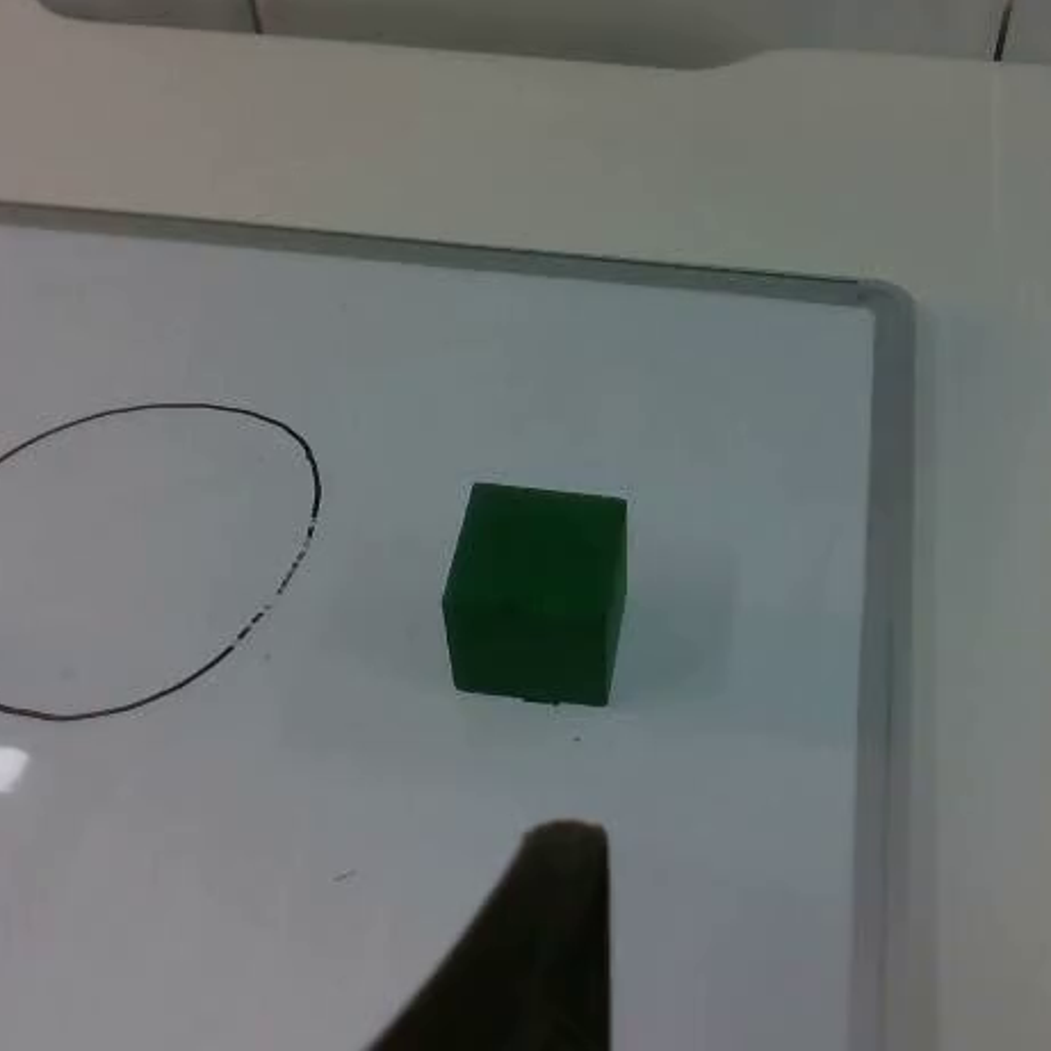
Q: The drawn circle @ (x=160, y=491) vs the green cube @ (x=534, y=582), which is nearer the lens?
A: the green cube
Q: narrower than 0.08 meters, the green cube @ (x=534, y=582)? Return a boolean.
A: true
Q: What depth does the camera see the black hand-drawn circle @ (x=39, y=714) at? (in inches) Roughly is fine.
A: 17 inches
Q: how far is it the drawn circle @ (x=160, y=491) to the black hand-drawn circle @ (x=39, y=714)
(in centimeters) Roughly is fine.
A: 10 centimeters
